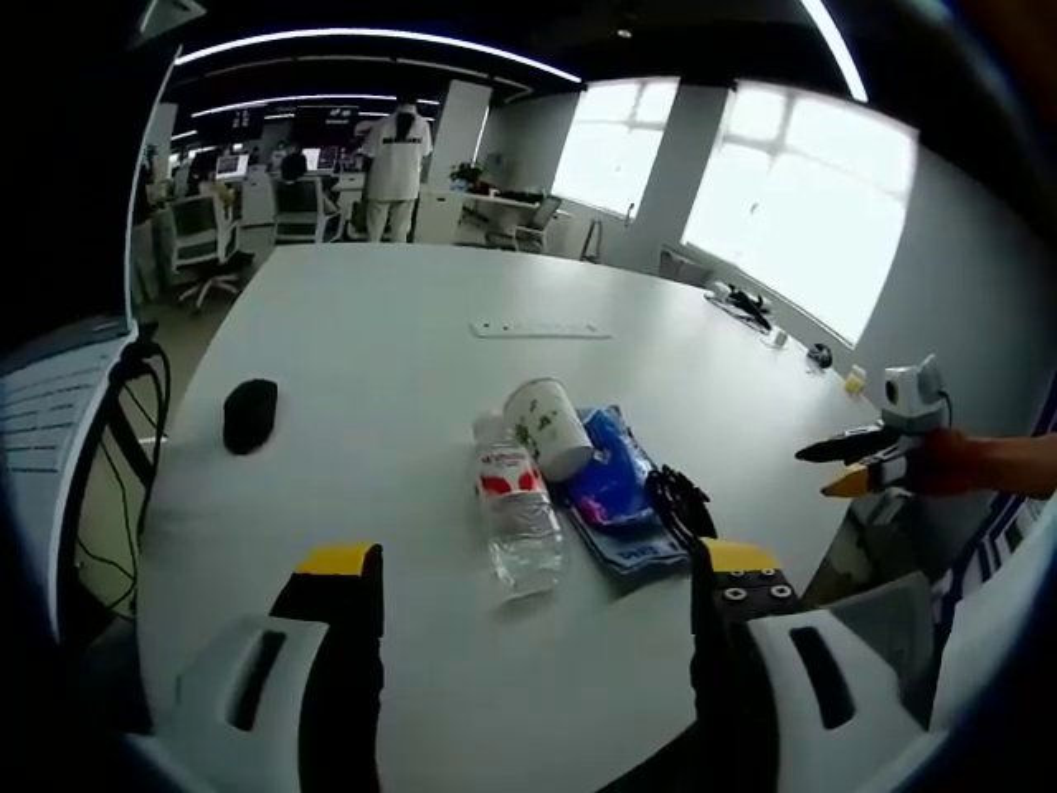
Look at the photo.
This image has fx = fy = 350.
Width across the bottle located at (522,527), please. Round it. 5 cm.
